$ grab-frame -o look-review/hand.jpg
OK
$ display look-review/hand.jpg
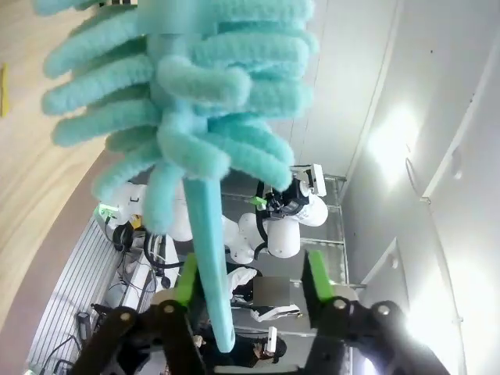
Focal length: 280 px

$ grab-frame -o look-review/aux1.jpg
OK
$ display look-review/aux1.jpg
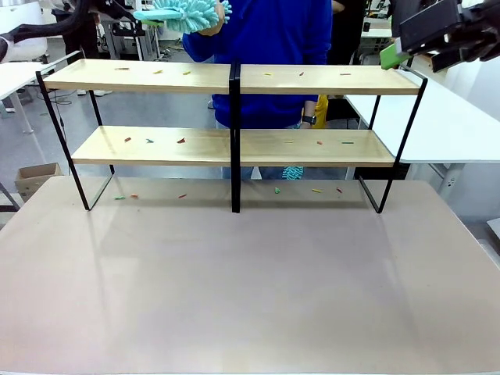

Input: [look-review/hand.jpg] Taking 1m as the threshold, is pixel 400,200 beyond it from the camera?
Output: Yes
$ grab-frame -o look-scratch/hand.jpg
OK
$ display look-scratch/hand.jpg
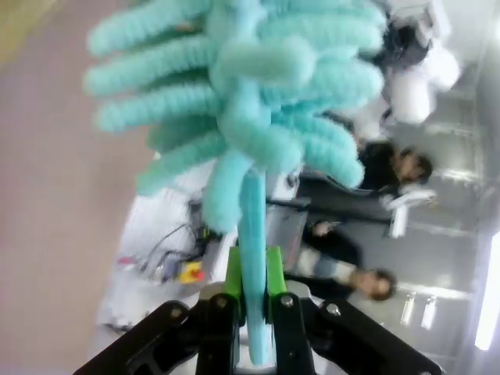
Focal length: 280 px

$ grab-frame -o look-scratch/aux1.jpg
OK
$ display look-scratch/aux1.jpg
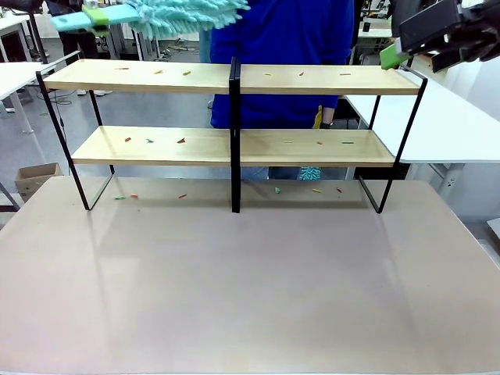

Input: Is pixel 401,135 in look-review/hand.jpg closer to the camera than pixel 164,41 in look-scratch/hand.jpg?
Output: No
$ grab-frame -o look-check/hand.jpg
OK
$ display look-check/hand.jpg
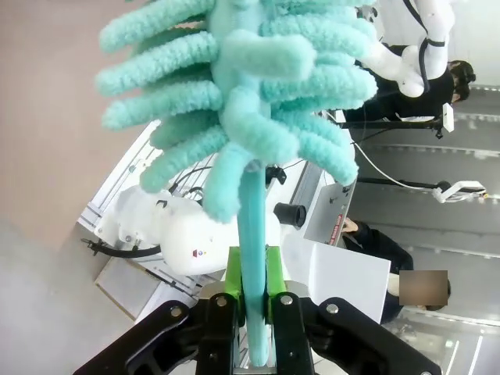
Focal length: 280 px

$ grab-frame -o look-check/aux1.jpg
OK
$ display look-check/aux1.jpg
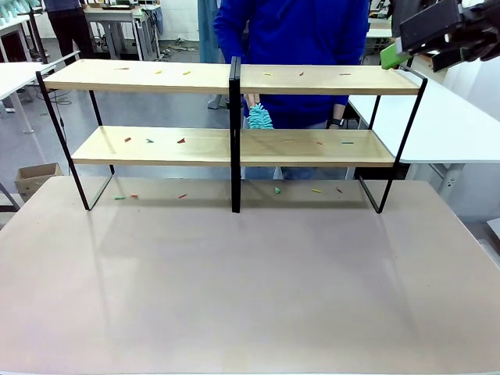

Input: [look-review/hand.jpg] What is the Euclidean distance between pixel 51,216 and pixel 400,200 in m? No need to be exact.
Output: 2.7
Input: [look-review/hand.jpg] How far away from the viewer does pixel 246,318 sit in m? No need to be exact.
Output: 2.8
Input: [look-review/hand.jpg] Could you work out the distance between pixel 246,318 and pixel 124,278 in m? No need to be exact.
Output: 2.0
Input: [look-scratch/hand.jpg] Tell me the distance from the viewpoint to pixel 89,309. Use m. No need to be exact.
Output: 0.5
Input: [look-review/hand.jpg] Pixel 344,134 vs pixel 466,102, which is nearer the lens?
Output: pixel 466,102
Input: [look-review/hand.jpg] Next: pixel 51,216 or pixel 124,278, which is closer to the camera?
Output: pixel 51,216
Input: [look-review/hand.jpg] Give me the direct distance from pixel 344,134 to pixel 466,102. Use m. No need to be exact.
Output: 2.2
